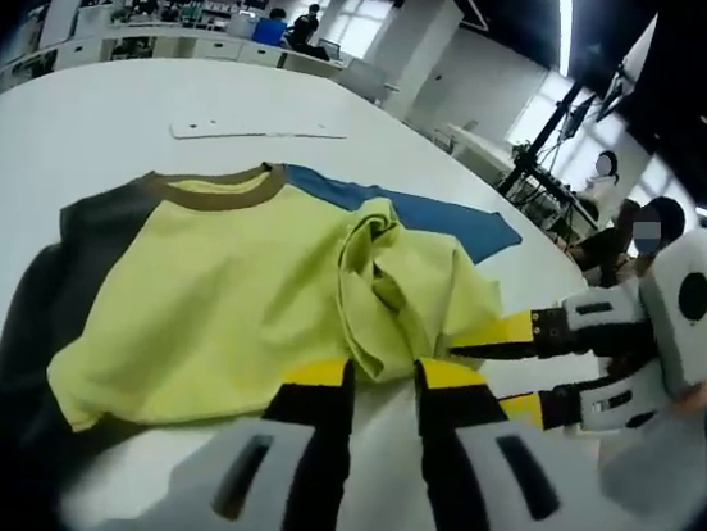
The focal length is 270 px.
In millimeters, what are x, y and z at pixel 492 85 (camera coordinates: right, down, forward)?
(2288, -3033, 3371)

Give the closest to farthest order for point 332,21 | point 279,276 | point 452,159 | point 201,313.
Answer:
1. point 201,313
2. point 279,276
3. point 452,159
4. point 332,21

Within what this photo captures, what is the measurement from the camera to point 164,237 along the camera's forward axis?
142 millimetres

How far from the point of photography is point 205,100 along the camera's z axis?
32.6 centimetres

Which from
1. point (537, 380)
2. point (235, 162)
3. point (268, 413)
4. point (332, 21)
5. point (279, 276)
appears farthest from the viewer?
point (332, 21)

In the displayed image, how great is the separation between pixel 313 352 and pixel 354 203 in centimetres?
16.9

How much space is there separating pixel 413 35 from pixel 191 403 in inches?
176.37

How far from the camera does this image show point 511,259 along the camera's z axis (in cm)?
36.4

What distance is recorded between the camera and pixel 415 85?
3.519 metres

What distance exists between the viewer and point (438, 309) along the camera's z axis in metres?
0.147

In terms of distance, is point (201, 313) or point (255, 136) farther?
point (255, 136)

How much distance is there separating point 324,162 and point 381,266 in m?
0.216

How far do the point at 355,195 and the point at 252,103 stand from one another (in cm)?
28.7

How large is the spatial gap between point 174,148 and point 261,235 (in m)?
0.164

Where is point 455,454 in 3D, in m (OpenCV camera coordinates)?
(0.024, 0.050, 0.054)

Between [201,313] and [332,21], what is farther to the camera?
[332,21]

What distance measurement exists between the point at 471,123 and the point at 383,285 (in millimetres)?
3460

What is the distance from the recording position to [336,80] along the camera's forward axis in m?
2.356

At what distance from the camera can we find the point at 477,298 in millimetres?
152

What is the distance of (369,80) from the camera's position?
2.369 metres

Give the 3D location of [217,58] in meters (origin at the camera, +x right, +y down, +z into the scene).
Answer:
(-1.090, -1.512, 1.394)

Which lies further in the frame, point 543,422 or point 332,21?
point 332,21

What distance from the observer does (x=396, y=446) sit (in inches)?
4.94
